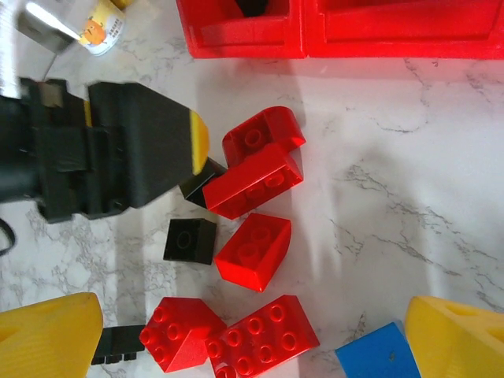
Find which of the flat black square brick at (190, 240) and the blue brick at (378, 354) lies farther from the camera.
(1) the blue brick (2) the flat black square brick
2

I need the width of the flat black square brick at (190, 240).
(1) 91mm (2) 37mm (3) 143mm (4) 58mm
2

